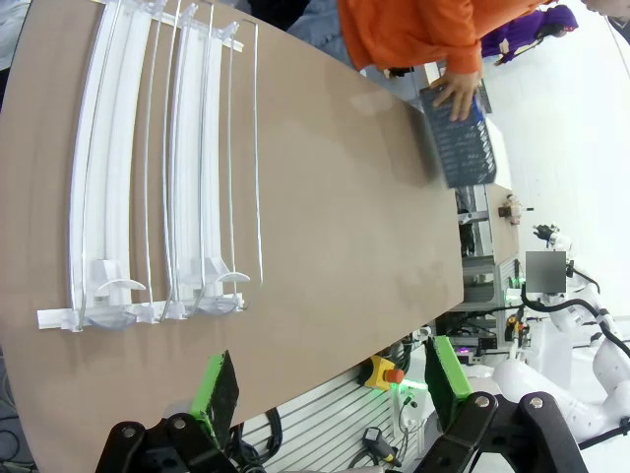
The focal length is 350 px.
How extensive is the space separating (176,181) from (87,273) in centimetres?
14.5

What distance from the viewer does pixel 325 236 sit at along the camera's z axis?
1.920ft

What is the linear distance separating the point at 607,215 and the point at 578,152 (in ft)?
2.98

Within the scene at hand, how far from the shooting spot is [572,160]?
3.74m

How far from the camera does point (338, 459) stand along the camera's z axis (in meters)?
0.79

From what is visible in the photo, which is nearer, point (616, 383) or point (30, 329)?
point (30, 329)

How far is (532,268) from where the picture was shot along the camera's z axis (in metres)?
0.98

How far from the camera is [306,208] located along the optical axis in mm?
555

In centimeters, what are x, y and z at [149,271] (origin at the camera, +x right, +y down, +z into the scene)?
(-18.2, 1.7, 34.6)

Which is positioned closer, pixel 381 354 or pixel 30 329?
pixel 30 329

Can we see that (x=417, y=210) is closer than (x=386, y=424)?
Yes

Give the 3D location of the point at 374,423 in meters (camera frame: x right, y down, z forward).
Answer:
(0.149, 0.471, 0.915)

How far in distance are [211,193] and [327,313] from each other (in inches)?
10.84

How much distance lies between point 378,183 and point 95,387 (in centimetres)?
63.3

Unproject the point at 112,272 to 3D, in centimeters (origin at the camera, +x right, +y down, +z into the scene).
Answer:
(-20.4, 1.7, 30.7)

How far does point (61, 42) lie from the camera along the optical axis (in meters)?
0.26

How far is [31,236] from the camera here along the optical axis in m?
0.25

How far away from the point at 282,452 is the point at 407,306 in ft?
1.40

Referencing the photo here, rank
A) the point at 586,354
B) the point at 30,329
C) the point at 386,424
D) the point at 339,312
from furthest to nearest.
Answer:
1. the point at 586,354
2. the point at 386,424
3. the point at 339,312
4. the point at 30,329

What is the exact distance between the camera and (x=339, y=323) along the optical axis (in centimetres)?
59.7

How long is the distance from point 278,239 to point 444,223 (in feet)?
2.26

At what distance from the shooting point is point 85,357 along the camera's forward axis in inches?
11.22

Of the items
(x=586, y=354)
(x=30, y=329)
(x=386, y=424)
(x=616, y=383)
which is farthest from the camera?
(x=586, y=354)
